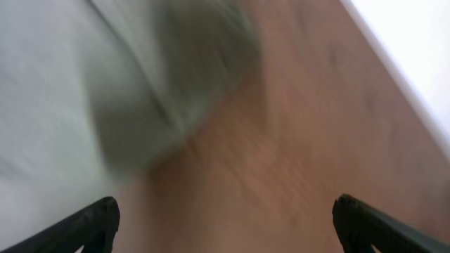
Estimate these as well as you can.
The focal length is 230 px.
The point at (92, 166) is 0.0 inches above the tabletop.
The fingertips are 5.9 inches off the tabletop.
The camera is 9.3 inches above the tabletop.
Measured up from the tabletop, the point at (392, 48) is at 0.7 inches.
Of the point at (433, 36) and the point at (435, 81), the point at (435, 81) is lower.
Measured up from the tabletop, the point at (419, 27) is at 2.5 inches.
